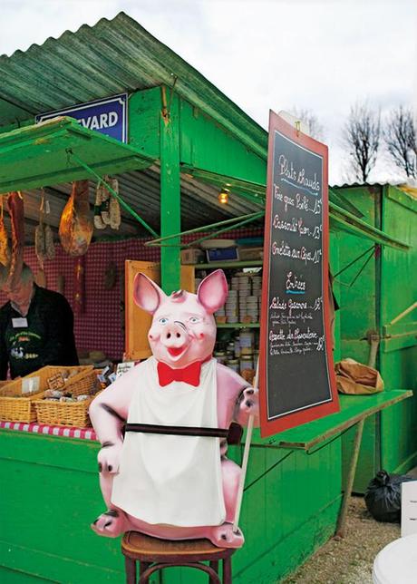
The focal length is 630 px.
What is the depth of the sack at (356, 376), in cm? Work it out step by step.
Edge pixels: (335, 380), (383, 380)
Real size ≈ 37.5 cm
Apparent size = 383 - 335 = 48 px
Depth = focal length · real size / apparent size = 630 · 37.5 / 48 = 492.2 cm
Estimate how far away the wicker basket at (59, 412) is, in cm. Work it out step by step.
Edge pixels: (34, 404), (91, 400)
Real size ≈ 33.1 cm
Apparent size = √((91 - 34)² + (404 - 400)²) = 57 px
Depth = focal length · real size / apparent size = 630 · 33.1 / 57 = 365.8 cm
